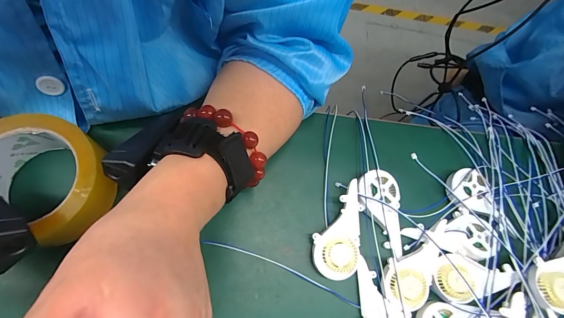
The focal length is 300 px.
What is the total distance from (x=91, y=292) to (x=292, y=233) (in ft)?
0.609

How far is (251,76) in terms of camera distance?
0.252m

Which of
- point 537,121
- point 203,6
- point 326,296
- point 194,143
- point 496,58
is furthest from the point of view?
point 496,58

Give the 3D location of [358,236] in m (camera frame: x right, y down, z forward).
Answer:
(0.073, 0.075, 0.289)

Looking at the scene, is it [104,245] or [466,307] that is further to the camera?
[466,307]

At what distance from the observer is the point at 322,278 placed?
11.17 inches

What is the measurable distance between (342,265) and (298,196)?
79 millimetres

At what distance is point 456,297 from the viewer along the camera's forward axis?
0.940ft

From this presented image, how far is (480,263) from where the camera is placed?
293 mm

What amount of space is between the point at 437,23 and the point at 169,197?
1.652m

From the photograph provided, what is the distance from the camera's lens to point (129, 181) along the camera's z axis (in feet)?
0.757

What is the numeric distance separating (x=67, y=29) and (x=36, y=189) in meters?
0.164

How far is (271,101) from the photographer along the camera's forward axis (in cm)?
25.0

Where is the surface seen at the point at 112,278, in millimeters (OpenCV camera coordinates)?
(-81, 57, 143)

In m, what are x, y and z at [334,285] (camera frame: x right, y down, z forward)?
(0.050, 0.120, 0.285)

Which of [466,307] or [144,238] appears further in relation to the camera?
[466,307]

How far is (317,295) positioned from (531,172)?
0.942ft

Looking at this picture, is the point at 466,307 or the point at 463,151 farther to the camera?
the point at 463,151

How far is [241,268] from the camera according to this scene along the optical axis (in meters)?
0.283

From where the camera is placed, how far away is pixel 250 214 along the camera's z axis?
0.974ft

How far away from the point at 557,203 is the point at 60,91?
524 millimetres

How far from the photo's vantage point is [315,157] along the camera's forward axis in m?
0.323

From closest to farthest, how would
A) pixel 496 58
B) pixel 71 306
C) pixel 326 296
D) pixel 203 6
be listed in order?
pixel 71 306
pixel 203 6
pixel 326 296
pixel 496 58
